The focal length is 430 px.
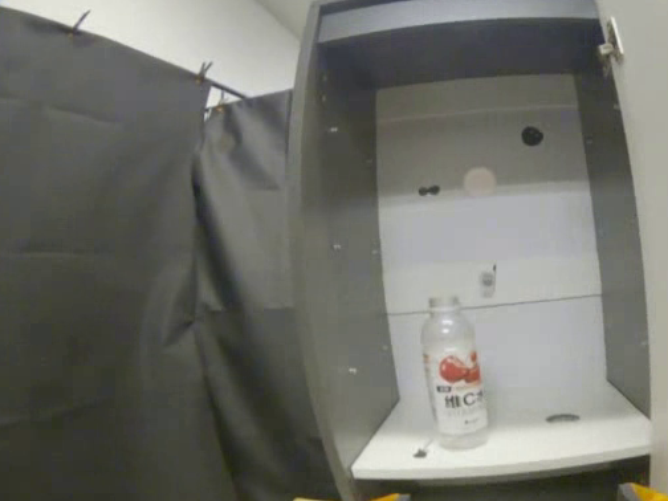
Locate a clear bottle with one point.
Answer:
(455, 370)

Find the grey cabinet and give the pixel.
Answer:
(339,322)

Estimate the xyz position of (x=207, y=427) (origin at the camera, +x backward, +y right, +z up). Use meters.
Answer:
(-1.332, -0.500, -0.651)

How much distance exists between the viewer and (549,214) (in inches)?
29.88

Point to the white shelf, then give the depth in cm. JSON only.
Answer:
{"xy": [518, 444], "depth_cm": 52.9}

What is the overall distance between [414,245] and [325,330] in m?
0.33

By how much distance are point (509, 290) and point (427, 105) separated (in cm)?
48.1

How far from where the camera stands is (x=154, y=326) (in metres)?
1.33

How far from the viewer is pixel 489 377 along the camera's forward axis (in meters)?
0.79

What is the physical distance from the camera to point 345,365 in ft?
2.13

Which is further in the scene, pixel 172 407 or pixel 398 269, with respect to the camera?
pixel 172 407

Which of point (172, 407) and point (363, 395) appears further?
point (172, 407)

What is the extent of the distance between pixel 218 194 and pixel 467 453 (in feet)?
4.59

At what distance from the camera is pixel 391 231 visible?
2.844 ft

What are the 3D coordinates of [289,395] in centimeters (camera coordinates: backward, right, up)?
(-136.3, -18.1, -53.3)

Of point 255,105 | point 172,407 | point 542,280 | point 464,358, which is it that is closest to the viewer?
point 464,358

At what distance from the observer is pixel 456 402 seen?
538mm

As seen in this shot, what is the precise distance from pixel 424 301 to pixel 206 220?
1054mm

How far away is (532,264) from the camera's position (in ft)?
2.52

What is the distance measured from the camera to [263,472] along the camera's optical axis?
133.6 centimetres
